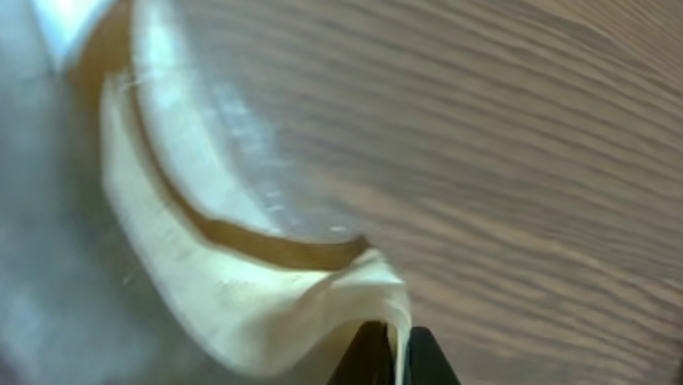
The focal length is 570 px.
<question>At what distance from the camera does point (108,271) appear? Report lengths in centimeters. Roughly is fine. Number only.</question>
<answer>18</answer>
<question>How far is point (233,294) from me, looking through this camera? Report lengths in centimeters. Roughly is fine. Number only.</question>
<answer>19</answer>
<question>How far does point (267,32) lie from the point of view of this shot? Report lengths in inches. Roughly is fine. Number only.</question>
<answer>8</answer>
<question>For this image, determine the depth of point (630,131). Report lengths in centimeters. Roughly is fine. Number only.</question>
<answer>30</answer>
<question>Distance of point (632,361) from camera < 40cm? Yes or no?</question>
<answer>yes</answer>
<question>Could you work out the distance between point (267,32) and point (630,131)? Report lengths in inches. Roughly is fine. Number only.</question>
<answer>8</answer>
